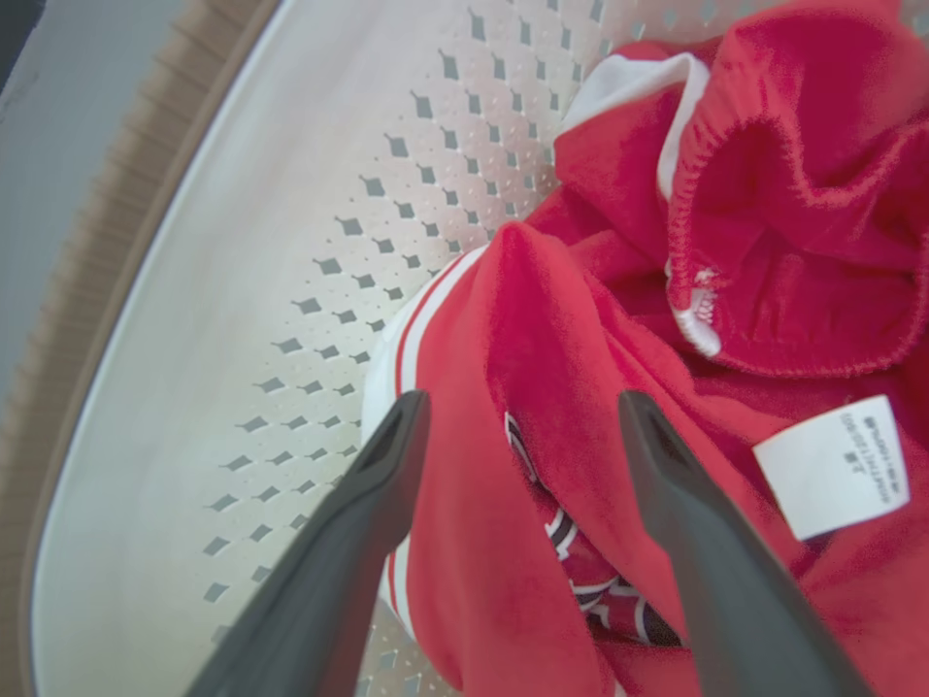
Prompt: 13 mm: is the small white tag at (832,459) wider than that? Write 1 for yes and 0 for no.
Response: 1

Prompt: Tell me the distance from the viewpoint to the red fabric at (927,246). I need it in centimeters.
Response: Approximately 11.8 cm.

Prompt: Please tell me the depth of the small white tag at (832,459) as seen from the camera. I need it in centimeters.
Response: Approximately 11.3 cm.

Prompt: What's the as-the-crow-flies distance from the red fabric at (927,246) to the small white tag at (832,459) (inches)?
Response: Approximately 2.4 in.

